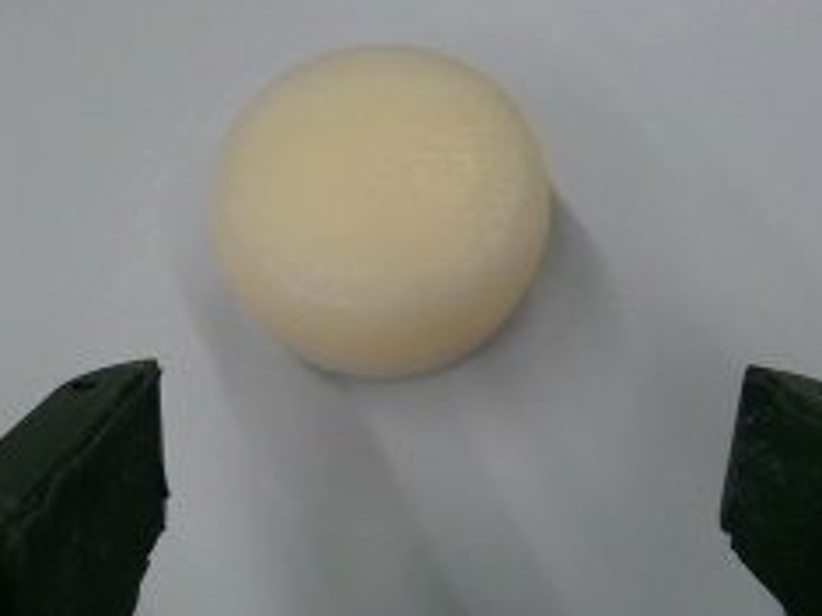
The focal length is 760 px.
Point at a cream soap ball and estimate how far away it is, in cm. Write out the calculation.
Pixel: (383, 187)
Edge pixels: (215, 211), (547, 211)
Size in pixels = 547 - 215 = 332 px
Actual size ~ 6.3 cm
Distance from the camera = focal length * actual size / size in pixels = 760 * 6.3 / 332 = 14.4 cm
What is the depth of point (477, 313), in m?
0.14
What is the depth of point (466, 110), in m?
0.14
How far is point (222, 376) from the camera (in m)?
0.17
